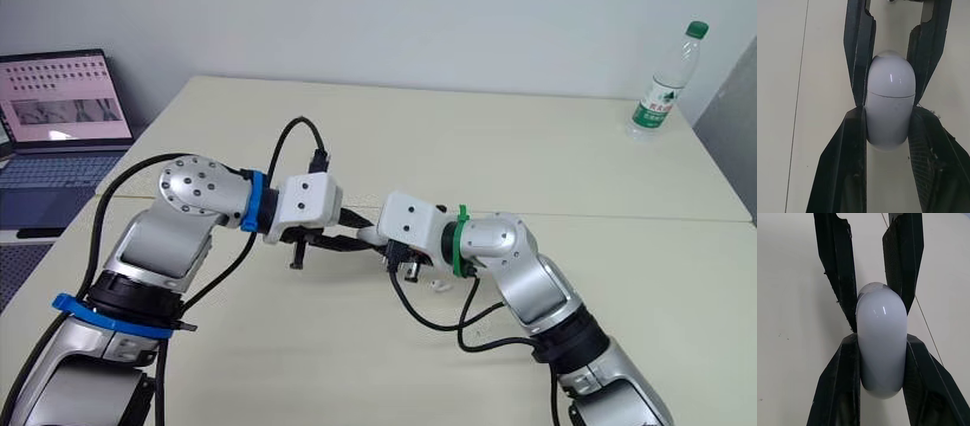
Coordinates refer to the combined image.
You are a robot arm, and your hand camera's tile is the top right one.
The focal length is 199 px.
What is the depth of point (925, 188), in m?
0.068
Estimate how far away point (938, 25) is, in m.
0.094
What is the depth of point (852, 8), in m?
0.092
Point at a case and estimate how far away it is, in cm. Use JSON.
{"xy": [890, 102], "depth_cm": 7.9}
